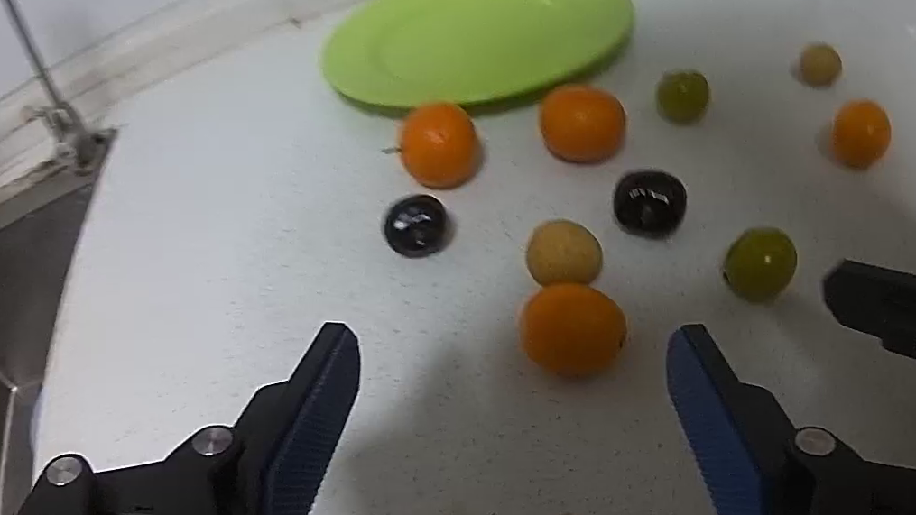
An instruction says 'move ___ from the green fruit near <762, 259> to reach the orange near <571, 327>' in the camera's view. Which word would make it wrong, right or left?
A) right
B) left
A
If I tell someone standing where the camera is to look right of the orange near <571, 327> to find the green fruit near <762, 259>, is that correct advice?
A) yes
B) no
A
